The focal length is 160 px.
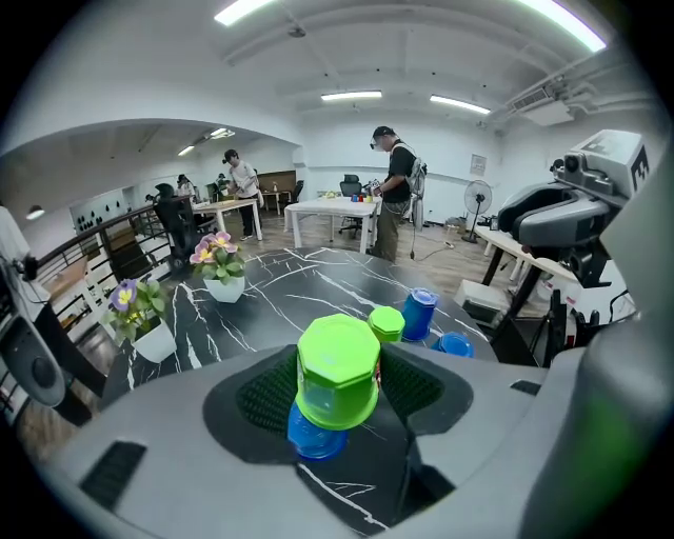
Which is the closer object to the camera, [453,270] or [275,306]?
[275,306]

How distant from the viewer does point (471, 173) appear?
3.092m

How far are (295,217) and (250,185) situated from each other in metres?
1.587

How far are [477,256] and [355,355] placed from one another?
3665mm

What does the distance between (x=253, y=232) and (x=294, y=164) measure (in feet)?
8.487

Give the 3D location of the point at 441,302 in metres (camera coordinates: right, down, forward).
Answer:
(0.253, 0.086, 0.347)

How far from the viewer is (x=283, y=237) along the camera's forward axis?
9.309 ft

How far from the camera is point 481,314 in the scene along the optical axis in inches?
39.79

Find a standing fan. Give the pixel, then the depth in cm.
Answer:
[477, 196], 308.3 cm

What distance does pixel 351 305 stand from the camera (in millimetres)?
337

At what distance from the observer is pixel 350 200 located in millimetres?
1877

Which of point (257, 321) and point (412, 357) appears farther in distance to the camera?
point (257, 321)

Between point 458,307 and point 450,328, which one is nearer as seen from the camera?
point 450,328

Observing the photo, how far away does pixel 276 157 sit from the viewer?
397.5cm

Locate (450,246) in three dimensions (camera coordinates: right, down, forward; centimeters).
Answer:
(229.6, -43.0, 288.0)

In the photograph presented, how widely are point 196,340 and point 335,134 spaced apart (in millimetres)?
4944

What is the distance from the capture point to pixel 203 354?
0.672 feet

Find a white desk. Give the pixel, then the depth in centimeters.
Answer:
(326, 206), 143.6 centimeters

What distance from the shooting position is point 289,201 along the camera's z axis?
14.936ft
